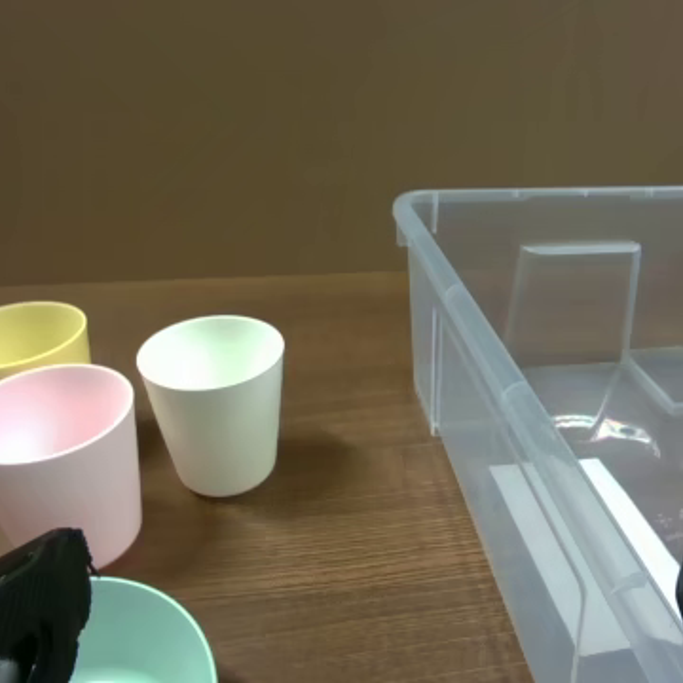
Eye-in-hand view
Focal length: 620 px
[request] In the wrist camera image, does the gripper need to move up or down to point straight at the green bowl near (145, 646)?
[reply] down
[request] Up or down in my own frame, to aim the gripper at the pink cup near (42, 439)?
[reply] down
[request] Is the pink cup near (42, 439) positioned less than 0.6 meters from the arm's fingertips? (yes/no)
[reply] yes
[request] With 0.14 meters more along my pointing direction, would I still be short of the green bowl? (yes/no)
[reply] no
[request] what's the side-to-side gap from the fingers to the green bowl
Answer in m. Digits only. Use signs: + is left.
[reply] +0.10
